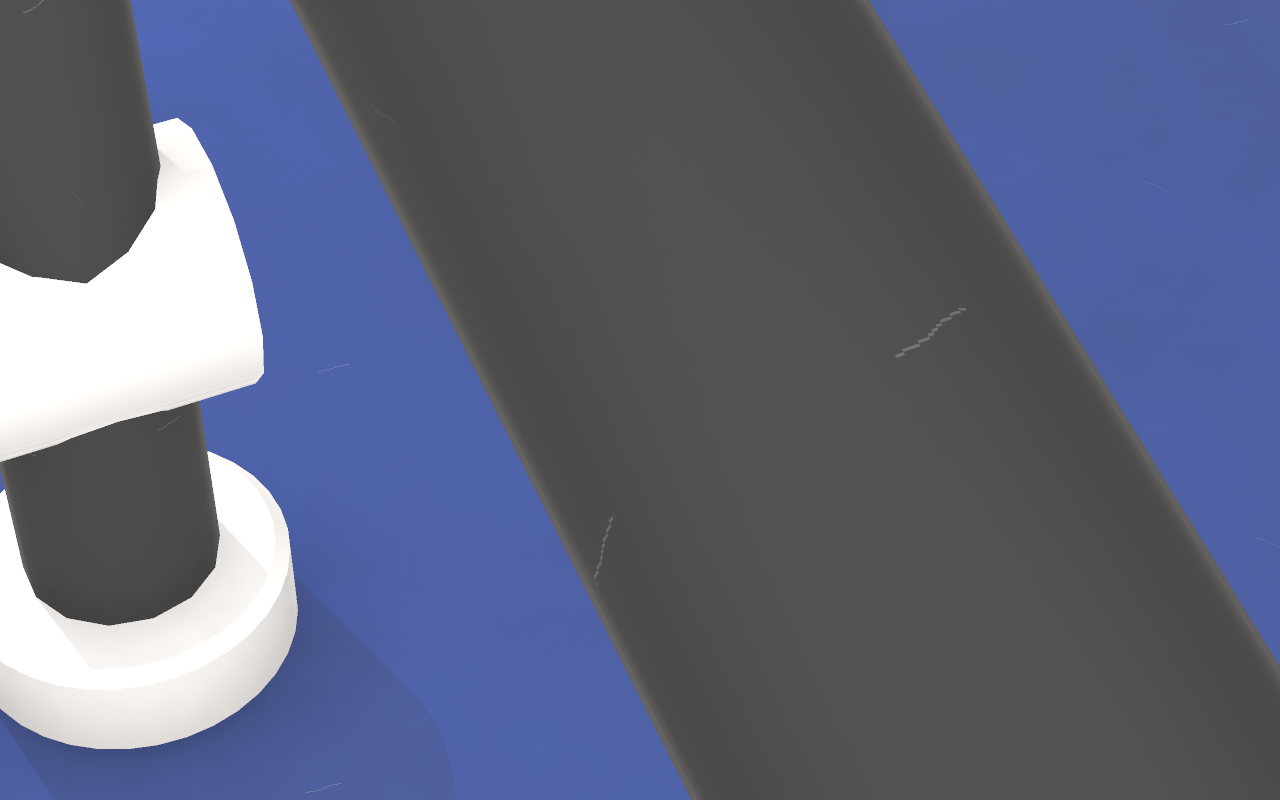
### Tell me the distance from the viewpoint to the spot at pixel [192, 321]. Report lengths in centimeters. Leave out the unit.
66.4

### Depth check: is the spot at pixel [1222, 117] in front of the spot at pixel [630, 111] from the camera's point of view?
No.

### Which is nearer to us in this shot, the spot at pixel [602, 268] or the spot at pixel [445, 335]?
spot at pixel [602, 268]

